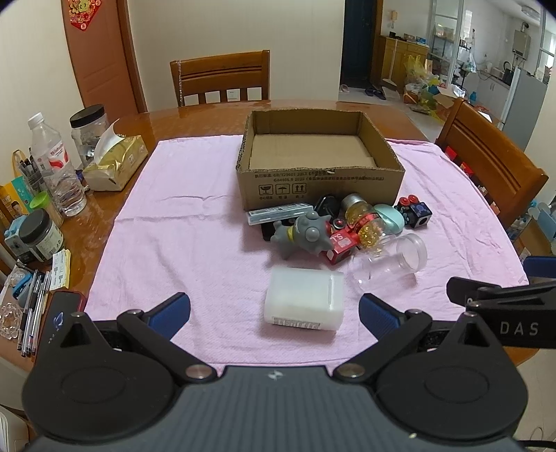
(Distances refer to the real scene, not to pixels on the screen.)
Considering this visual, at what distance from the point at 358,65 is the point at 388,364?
14.194 ft

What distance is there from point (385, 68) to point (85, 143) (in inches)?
153.87

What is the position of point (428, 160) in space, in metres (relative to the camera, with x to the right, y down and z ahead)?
(0.357, -0.168, 0.506)

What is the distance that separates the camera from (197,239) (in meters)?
0.366

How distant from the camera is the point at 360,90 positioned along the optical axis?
10.286 feet

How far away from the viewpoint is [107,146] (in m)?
0.442

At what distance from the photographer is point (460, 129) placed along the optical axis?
22.26 inches

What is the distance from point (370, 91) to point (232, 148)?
3.407m

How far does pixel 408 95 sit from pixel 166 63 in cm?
305.0

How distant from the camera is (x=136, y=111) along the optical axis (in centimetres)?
191.9

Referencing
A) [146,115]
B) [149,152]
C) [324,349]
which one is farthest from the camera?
[146,115]

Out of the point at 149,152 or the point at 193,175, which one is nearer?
the point at 193,175

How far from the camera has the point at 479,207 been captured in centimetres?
40.5

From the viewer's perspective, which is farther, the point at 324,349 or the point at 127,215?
the point at 127,215

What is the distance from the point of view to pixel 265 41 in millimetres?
1682

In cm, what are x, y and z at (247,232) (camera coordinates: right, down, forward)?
(-3.9, -0.1, 37.5)

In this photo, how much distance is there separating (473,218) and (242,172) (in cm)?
42.6

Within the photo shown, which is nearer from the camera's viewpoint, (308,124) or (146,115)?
(308,124)

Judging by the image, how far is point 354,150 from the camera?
501 mm

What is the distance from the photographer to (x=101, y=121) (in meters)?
0.456

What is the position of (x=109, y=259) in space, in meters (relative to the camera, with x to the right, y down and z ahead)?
(-0.254, 0.041, 0.341)

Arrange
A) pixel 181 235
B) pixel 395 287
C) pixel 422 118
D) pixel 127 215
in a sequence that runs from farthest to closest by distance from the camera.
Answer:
pixel 422 118 > pixel 127 215 > pixel 181 235 > pixel 395 287

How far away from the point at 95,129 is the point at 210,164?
30.0cm
